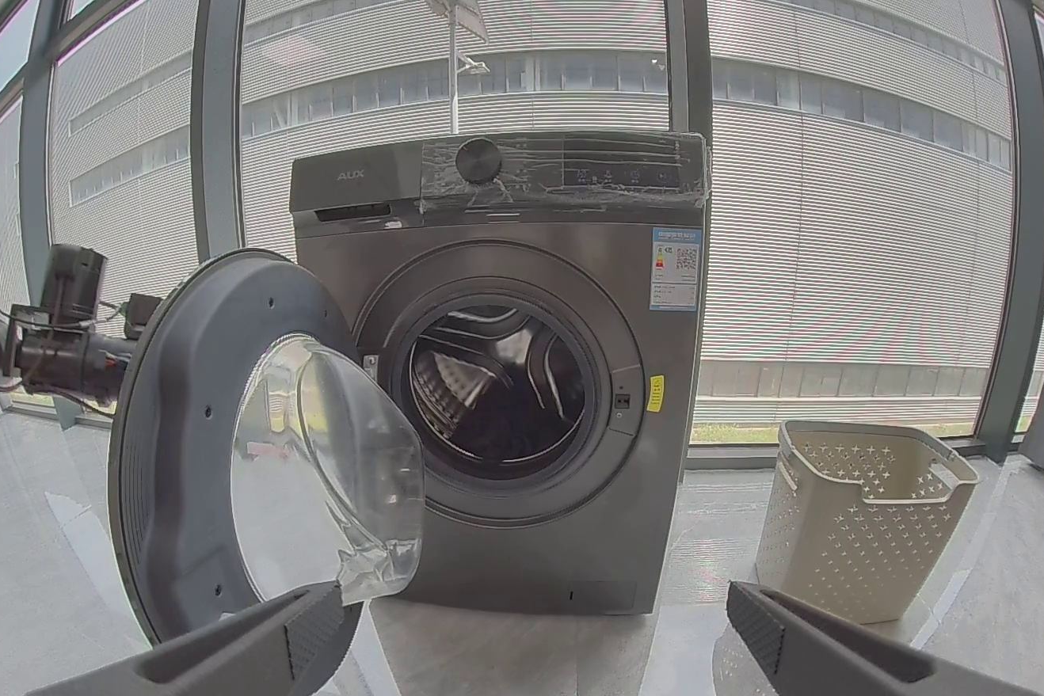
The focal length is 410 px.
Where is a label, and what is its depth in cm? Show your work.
Position in the image: (673, 246)
Edge pixels: (674, 310), (677, 229)
Span in pixels = sqrt((677 - 674)**2 + (310 - 229)**2) = 81 px
Real span ~ 10.7 cm
Depth = focal length * real span / span in pixels = 410 * 10.7 / 81 = 54.2 cm
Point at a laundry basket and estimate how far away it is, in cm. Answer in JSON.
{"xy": [863, 512], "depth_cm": 54.9}
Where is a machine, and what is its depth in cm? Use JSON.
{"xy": [515, 284], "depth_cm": 55.2}
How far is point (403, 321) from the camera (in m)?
0.585
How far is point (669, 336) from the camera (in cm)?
54.8
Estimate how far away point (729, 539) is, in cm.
93.0
